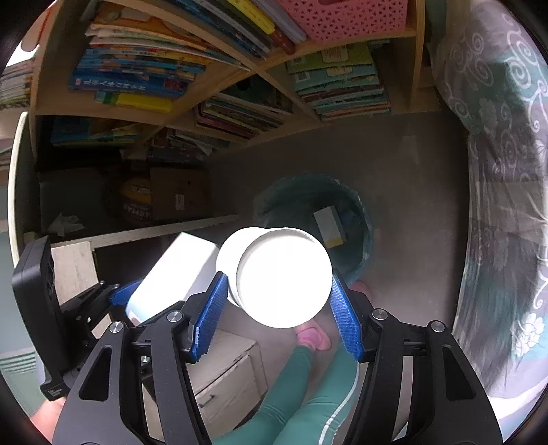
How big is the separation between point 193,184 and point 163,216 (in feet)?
0.649

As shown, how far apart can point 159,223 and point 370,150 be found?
730mm

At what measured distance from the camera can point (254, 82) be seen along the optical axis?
541 mm

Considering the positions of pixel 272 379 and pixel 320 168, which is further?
pixel 272 379

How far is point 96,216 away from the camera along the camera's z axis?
66.1cm

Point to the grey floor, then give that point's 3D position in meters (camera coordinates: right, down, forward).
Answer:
(404,164), at (0.372, -0.168, 0.515)

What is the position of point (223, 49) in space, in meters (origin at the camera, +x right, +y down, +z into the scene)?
(-0.080, -0.259, 0.227)

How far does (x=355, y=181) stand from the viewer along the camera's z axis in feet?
1.953

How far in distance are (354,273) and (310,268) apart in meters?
0.298

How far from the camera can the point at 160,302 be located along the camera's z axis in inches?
6.41

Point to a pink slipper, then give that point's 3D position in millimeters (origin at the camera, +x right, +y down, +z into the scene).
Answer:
[313, 337], at (126, 394, 639)

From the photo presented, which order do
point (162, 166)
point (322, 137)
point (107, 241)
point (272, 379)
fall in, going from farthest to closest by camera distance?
1. point (272, 379)
2. point (162, 166)
3. point (322, 137)
4. point (107, 241)

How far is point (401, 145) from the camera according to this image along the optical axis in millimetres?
510

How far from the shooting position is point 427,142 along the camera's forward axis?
46.7 cm

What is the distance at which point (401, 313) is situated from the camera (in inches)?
21.65

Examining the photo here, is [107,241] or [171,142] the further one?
[171,142]

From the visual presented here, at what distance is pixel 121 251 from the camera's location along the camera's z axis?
77.7 centimetres

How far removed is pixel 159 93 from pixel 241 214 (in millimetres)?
539

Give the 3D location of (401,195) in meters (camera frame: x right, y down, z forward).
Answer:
(0.364, -0.077, 0.531)
